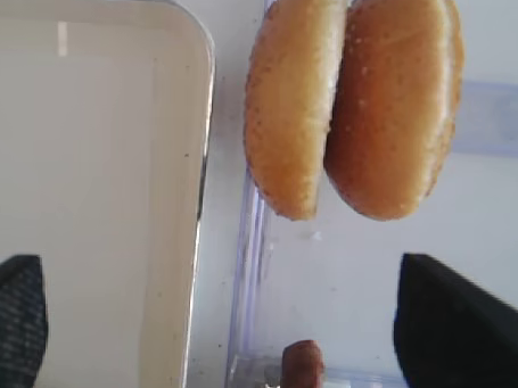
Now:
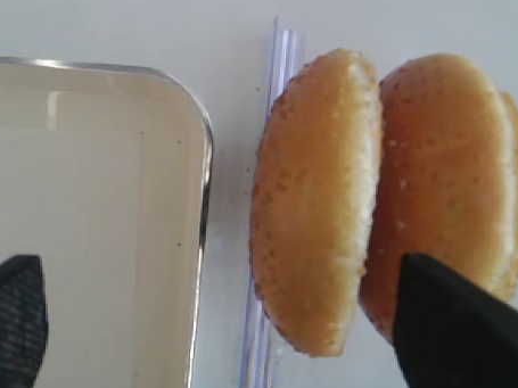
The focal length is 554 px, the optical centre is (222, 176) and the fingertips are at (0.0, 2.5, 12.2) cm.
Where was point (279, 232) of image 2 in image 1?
[264, 105]
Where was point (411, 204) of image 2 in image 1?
[370, 84]
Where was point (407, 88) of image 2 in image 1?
out of view
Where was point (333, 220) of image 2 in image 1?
[305, 88]
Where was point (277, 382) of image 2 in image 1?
[269, 272]
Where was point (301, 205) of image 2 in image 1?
[281, 80]
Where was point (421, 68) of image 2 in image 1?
out of view
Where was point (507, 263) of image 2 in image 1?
[442, 126]
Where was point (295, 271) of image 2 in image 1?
[276, 133]
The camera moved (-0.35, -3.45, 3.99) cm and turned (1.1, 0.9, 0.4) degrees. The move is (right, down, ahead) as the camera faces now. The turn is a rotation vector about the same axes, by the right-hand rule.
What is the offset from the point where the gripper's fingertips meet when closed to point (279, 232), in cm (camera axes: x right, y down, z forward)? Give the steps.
Match in image 1: (264, 105)
Lens distortion: small
Corrected for the turn = (264, 105) rotated by (-1.1, -0.9, -0.4) degrees = (255, 116)
Disparity in y = 116 − 232 = -116 px
Pixels from centre = 116 − 176 = -60 px
Depth = (focal length × move down − pixels from centre × move ahead) ÷ disparity = (554 × (-3.45) − (-60) × 3.99) ÷ (-116) = (-1911.3 − (-239.4)) ÷ (-116) = -1671.9 ÷ (-116) = 14.4 cm
Right of the camera = (x − centre x) × depth ÷ focal length = (279 − 222) × 14.4 ÷ 554 = 1.5 cm
Down from the camera = (y − centre y) × depth ÷ focal length = (232 − 176) × 14.4 ÷ 554 = 1.5 cm
Offset = (right, down, depth) − fingertips = (1.5, 1.5, 14.4) − (0.0, 2.5, 12.2) = (1.5, -1.0, 2.2) cm
Between the fingers? no
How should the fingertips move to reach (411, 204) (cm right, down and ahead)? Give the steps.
Match in image 1: (370, 84)
Lens distortion: small
Corrected for the turn = (370, 84) rotated by (-1.1, -0.9, -0.4) degrees = (360, 94)
Disparity in y = 94 − 204 = -110 px
Pixels from centre = 94 − 176 = -82 px
Depth = (focal length × move down − pixels from centre × move ahead) ÷ disparity = (554 × (-3.45) − (-82) × 3.99) ÷ (-110) = (-1911.3 − (-327.18)) ÷ (-110) = -1584.12 ÷ (-110) = 14.4 cm
Right of the camera = (x − centre x) × depth ÷ focal length = (411 − 222) × 14.4 ÷ 554 = 4.9 cm
Down from the camera = (y − centre y) × depth ÷ focal length = (204 − 176) × 14.4 ÷ 554 = 0.7 cm
Offset = (right, down, depth) − fingertips = (4.9, 0.7, 14.4) − (0.0, 2.5, 12.2) = (4.9, -1.8, 2.2) cm
Between the fingers? no
